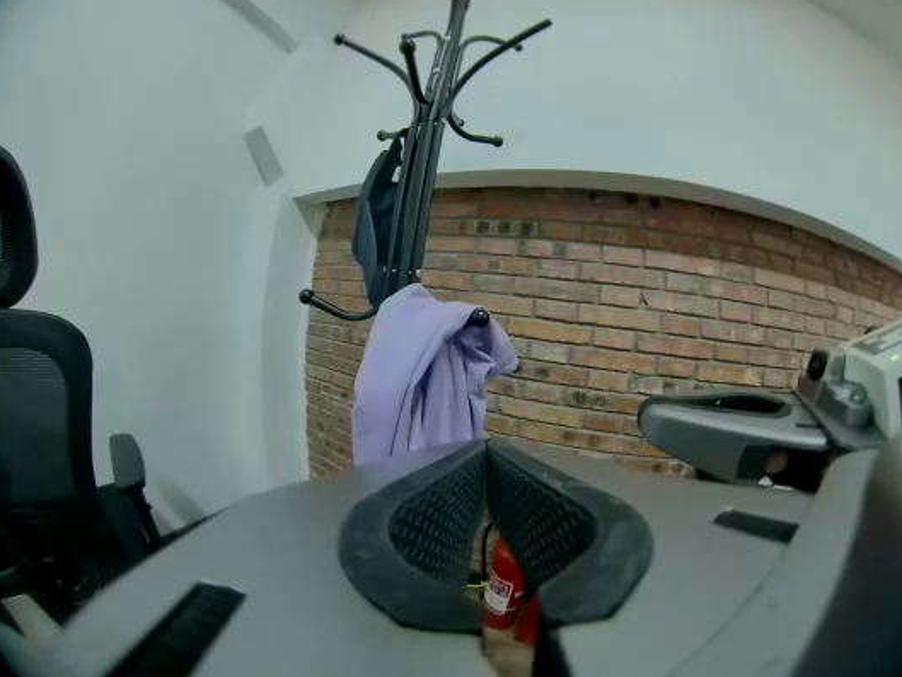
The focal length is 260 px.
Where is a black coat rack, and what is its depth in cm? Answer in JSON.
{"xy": [393, 212], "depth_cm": 34.5}
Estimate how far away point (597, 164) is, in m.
0.531
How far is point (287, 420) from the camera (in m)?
0.884
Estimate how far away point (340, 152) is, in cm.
75.6
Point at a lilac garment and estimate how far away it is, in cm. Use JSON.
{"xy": [427, 364], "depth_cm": 26.5}
